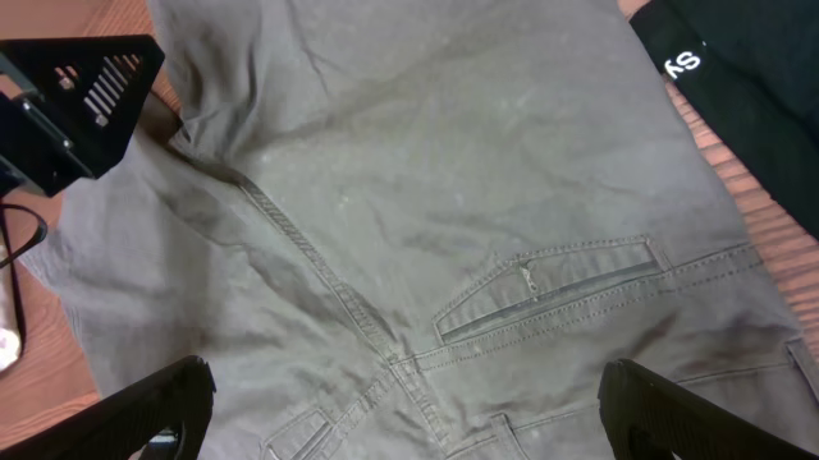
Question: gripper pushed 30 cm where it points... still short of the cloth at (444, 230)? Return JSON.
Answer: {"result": false}

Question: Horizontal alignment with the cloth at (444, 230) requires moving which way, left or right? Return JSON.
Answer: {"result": "right"}

